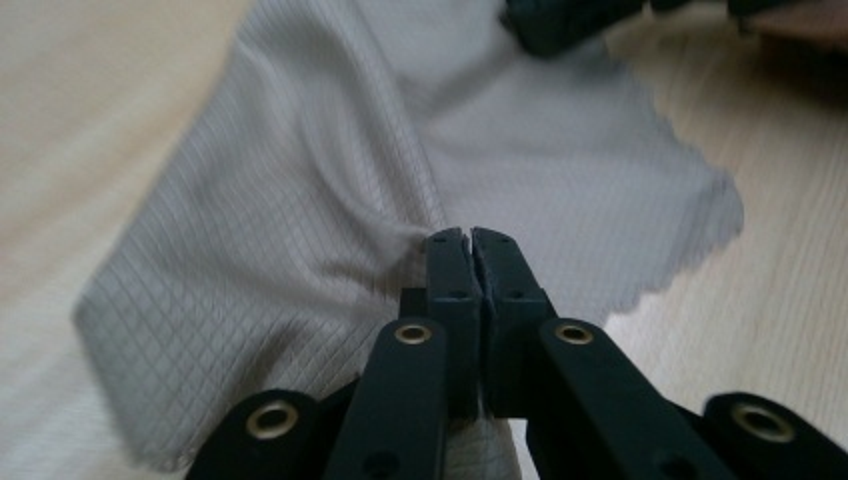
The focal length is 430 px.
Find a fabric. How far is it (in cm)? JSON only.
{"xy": [385, 133], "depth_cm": 12.0}
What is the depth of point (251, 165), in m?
0.119
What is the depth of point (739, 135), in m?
0.166
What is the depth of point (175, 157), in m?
0.113
